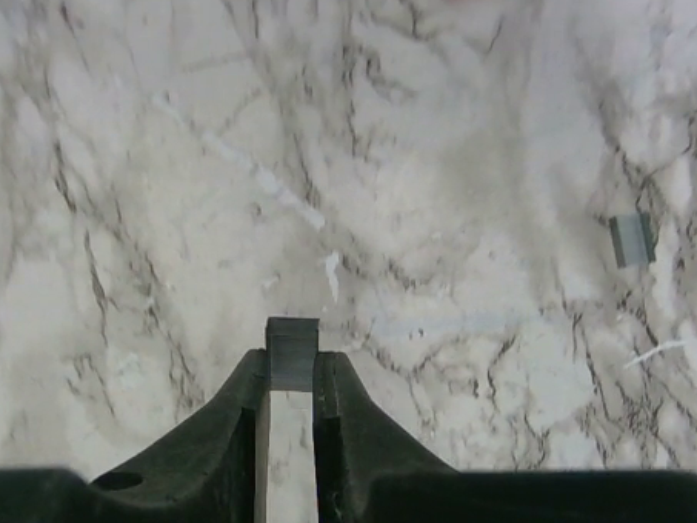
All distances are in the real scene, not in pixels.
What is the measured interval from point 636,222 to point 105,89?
22.6cm

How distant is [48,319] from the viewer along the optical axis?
9.65 inches

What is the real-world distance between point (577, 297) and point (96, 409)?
201mm

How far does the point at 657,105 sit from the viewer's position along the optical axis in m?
0.26

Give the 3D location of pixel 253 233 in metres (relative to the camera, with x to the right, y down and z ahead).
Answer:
(-0.039, -0.012, 0.249)

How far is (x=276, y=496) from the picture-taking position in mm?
239

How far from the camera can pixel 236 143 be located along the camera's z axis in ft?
0.83

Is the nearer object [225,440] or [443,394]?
[225,440]

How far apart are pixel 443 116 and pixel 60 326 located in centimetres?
18.1

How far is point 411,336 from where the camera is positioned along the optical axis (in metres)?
0.24

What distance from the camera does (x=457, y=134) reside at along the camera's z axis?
253mm

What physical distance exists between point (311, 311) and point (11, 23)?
17.9 centimetres

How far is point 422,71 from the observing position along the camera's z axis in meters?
0.26

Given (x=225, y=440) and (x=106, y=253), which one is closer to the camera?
(x=225, y=440)

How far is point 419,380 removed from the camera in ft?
0.80

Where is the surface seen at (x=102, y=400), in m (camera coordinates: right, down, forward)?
(-0.101, 0.057, 0.242)

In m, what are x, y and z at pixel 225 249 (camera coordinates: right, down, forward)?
(-0.051, -0.005, 0.248)

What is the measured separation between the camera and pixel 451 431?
0.24 m

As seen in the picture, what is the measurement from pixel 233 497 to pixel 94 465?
0.20m

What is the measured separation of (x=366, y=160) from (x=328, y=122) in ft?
0.07
